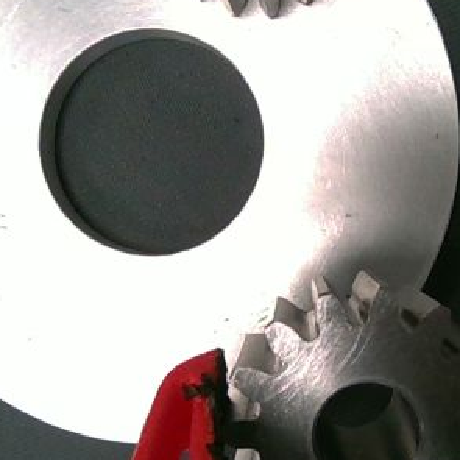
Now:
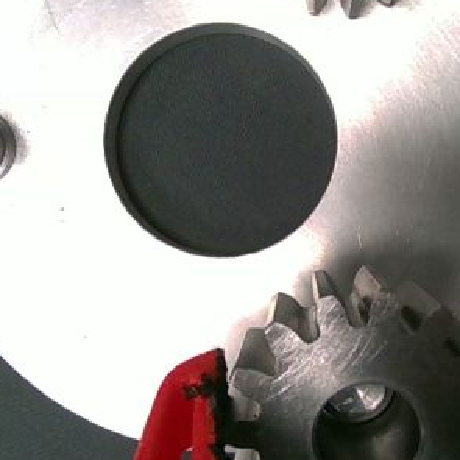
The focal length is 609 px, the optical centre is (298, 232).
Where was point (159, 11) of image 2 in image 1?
[86, 20]
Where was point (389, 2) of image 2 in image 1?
[306, 1]
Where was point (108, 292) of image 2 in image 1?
[48, 293]
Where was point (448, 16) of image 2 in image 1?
[365, 13]
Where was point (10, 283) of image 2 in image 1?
out of view
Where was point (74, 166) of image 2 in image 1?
[10, 172]
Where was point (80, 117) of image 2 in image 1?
[14, 125]
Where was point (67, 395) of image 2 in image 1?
[13, 394]
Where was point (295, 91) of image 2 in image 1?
[224, 92]
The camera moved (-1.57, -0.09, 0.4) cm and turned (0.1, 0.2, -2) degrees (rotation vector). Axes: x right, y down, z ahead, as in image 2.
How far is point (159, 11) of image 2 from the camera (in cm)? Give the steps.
In image 1: (86, 20)
Lens distortion: small
Corrected for the turn = (86, 20) rotated by (-0.1, -0.2, 2) degrees = (91, 14)
Parallax in x = 91 - 159 = -68 px
Pixels from centre = 91 - 298 = -207 px
Depth = (focal length * move right - pixels from centre * move ahead) / parallax = (609 * (-1.57) - (-207) * 0.4) / (-68) = (-956.13 - (-82.8)) / (-68) = -873.33 / (-68) = 12.8 cm
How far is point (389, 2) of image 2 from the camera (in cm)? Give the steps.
In image 1: (306, 1)
Lens distortion: small
Corrected for the turn = (306, 1) rotated by (-0.1, -0.2, 2) degrees = (312, 3)
Parallax in x = 312 - 389 = -77 px
Pixels from centre = 312 - 298 = 14 px
Depth = (focal length * move right - pixels from centre * move ahead) / parallax = (609 * (-1.57) - 14 * 0.4) / (-77) = (-956.13 - 5.6) / (-77) = -961.73 / (-77) = 12.5 cm
